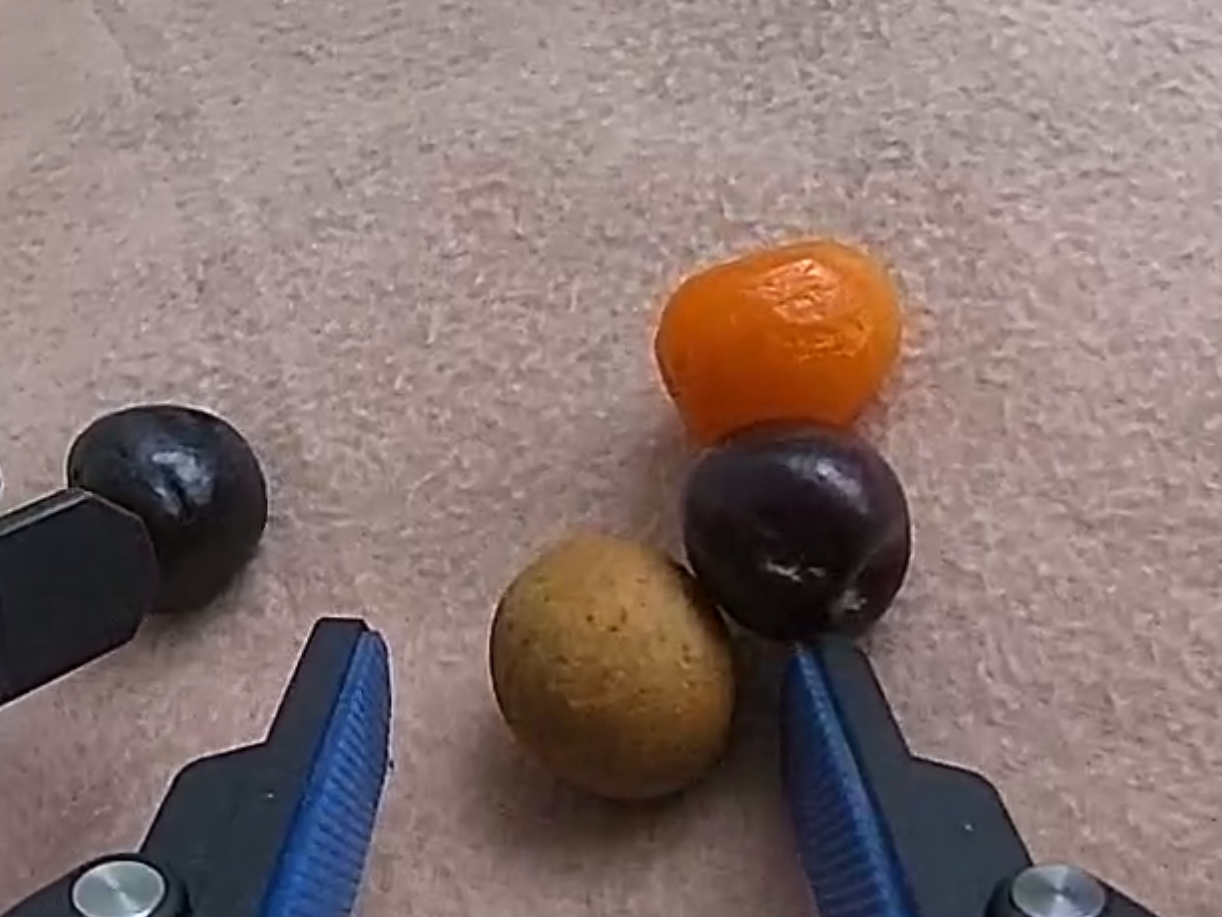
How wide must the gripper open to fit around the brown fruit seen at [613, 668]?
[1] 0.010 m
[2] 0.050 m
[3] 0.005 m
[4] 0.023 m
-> 4
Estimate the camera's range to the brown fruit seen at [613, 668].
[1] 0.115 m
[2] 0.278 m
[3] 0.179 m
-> 1
